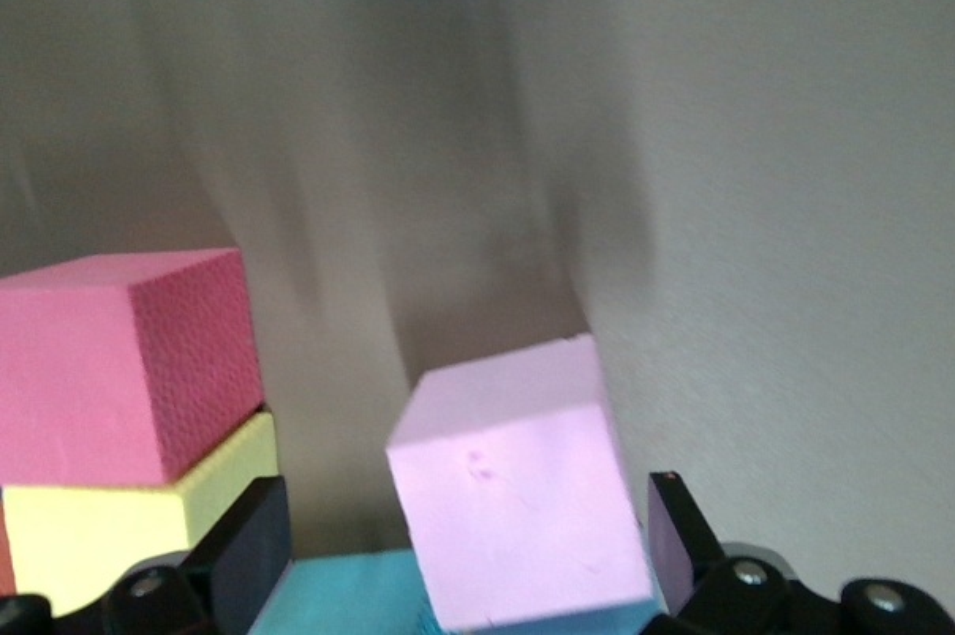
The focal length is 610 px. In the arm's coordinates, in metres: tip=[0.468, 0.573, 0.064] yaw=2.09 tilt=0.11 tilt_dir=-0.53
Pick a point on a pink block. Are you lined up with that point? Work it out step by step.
Pink block: at (500, 449)
Going straight down, the gripper lands at: (469, 480)
Error right in the picture ≈ 0.010 m
Error up in the picture ≈ 0.013 m
Picture right, in the arm's axes = (cos(yaw), sin(yaw)) = (cos(2.09), sin(2.09)) = (-0.496, 0.868)
Picture up, in the arm's axes = (-sin(yaw), cos(yaw)) = (-0.868, -0.496)
Move = error right * picture right + error up * picture up = 0.010 * (-0.496, 0.868) + 0.013 * (-0.868, -0.496) = (-0.016, 0.002) m
Target = tip + move = (0.468, 0.573) + (-0.016, 0.002) = (0.452, 0.575) m
Distance to move = sqrt((-0.016)^2 + 0.002^2) = 0.016 m
Lined up (within 0.02 m)? 0.016 < 0.02, so yes
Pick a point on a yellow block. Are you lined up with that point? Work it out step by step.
Yellow block: at (75, 536)
Going straight down, the gripper lands at: (469, 480)
Error right in the picture ≈ -0.120 m
Error up in the picture ≈ -0.025 m
Picture right, in the arm's axes = (cos(yaw), sin(yaw)) = (cos(2.09), sin(2.09)) = (-0.496, 0.868)
Picture up, in the arm's axes = (-sin(yaw), cos(yaw)) = (-0.868, -0.496)
Move = error right * picture right + error up * picture up = -0.120 * (-0.496, 0.868) + (-0.025) * (-0.868, -0.496) = (0.081, -0.092) m
Target = tip + move = (0.468, 0.573) + (0.081, -0.092) = (0.549, 0.481) m
Distance to move = sqrt(0.081^2 + (-0.092)^2) = 0.123 m
Lined up (within 0.02 m)? 0.123 >= 0.02, so no
